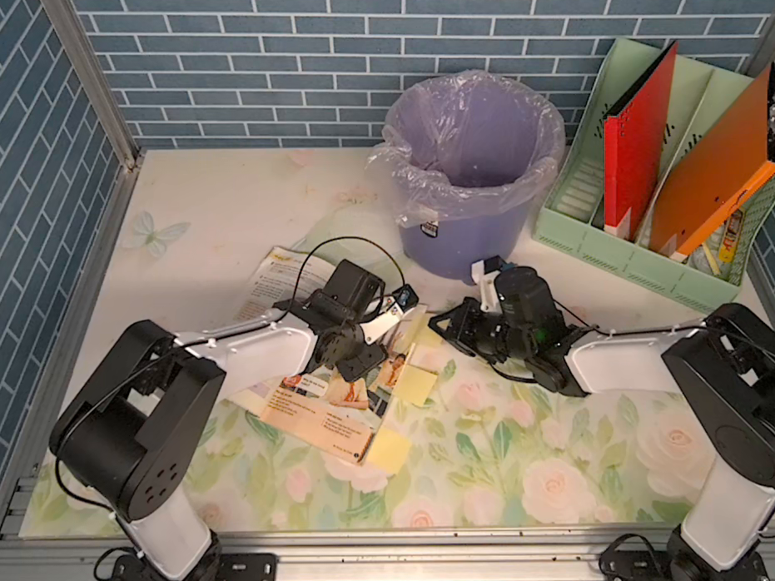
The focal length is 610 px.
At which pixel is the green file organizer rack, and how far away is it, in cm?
(668, 172), 114.9 cm
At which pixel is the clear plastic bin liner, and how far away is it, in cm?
(457, 141), 102.3 cm
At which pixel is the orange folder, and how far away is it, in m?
(741, 146), 0.798 m
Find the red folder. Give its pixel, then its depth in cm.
(637, 130), 90.4 cm
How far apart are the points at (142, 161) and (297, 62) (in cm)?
38.2
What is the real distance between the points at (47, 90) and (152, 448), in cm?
74.8
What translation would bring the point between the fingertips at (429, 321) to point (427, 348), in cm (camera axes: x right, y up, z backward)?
-0.4, -4.0, 0.3
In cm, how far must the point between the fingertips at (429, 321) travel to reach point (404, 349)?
6.0
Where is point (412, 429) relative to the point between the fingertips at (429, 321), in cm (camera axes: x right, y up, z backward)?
-2.8, -14.5, 5.5
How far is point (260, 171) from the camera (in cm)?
120.2
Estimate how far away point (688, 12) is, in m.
1.037
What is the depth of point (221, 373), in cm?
49.0
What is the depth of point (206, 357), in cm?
50.9
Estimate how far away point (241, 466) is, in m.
0.847
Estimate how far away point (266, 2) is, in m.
1.014
